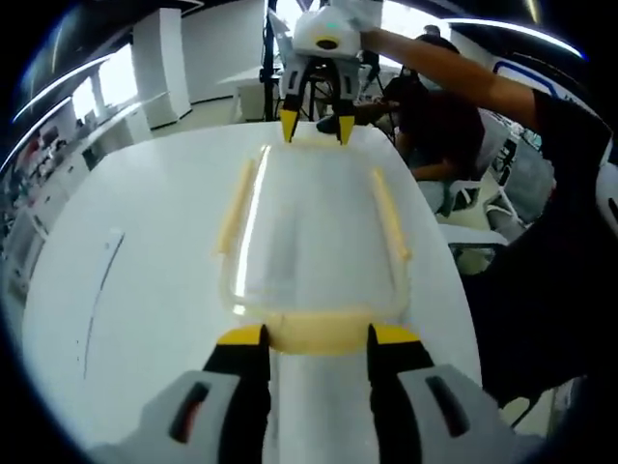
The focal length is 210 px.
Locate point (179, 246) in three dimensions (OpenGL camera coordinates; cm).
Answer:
(-19.9, -2.2, -25.4)

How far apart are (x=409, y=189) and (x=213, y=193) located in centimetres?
36.6

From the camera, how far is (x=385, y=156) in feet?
1.432

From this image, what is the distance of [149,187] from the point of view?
13.60 inches

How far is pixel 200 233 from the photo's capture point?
27.1 cm

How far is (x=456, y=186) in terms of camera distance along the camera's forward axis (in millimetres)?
726

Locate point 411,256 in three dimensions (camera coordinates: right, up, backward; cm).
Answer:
(13.8, -3.6, -26.0)

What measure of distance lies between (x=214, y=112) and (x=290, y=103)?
3936 mm

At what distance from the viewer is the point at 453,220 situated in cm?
134.5

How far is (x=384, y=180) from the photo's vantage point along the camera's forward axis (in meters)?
0.372

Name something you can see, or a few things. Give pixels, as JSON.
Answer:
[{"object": "white tabletop", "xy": [126, 289]}, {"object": "clear storage box", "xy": [314, 237]}]

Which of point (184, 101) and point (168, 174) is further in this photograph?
point (184, 101)

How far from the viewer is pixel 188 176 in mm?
363

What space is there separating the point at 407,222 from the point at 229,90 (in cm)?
509.4

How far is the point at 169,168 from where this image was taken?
0.388 metres

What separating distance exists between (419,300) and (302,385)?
169 mm

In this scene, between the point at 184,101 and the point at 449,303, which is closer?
the point at 449,303

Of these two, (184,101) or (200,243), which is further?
(184,101)
